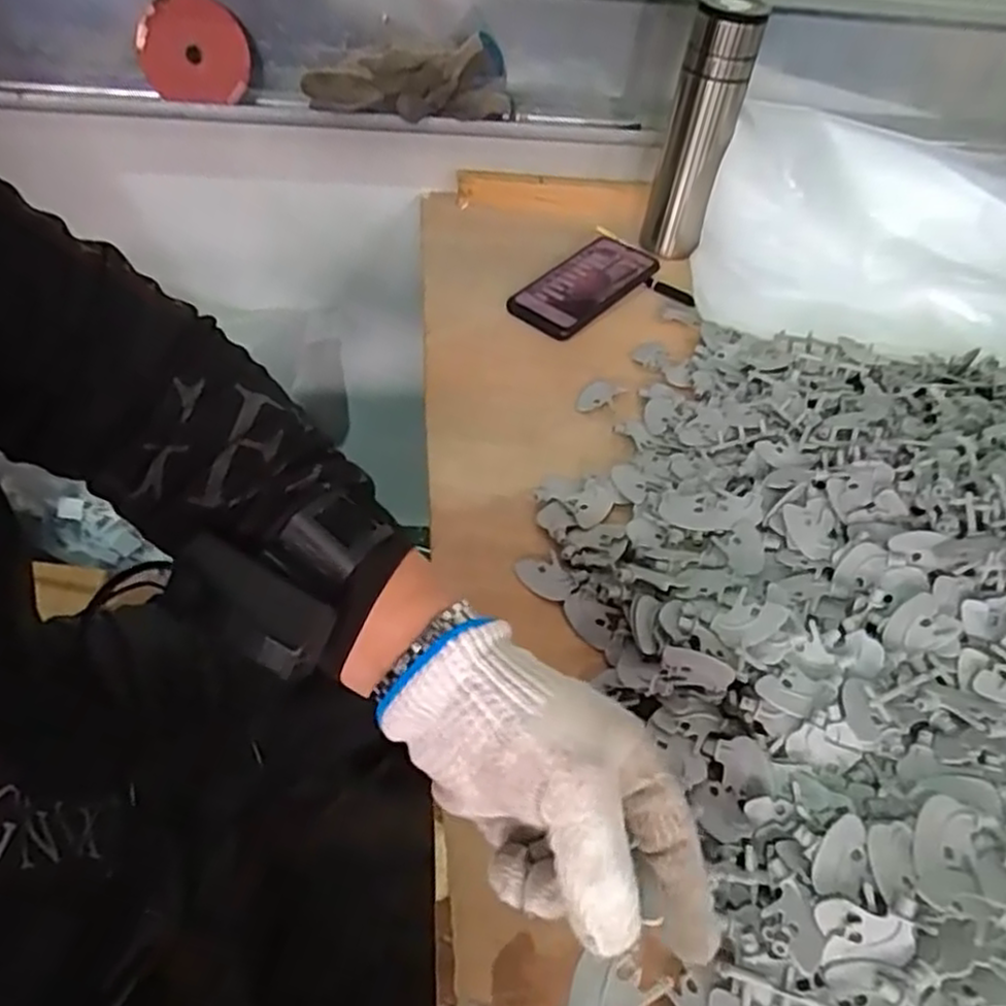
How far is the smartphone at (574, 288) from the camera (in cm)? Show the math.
Edges: (530, 325), (639, 249)
Physical size parallel to the image plane ≈ 13.2 cm
Apparent size = √((639 - 530)² + (325 - 249)²) = 133 px
Focal length ≈ 750 px
Distance from the camera = focal length × physical size / apparent size = 750 × 13.2 / 133 = 74.4 cm
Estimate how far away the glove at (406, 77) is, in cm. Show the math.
Edges: (300, 81), (506, 75)
Physical size parallel to the image plane ≈ 20.5 cm
Apparent size = √((506 - 300)² + (81 - 75)²) = 206 px
Distance from the camera = focal length × physical size / apparent size = 750 × 20.5 / 206 = 74.6 cm
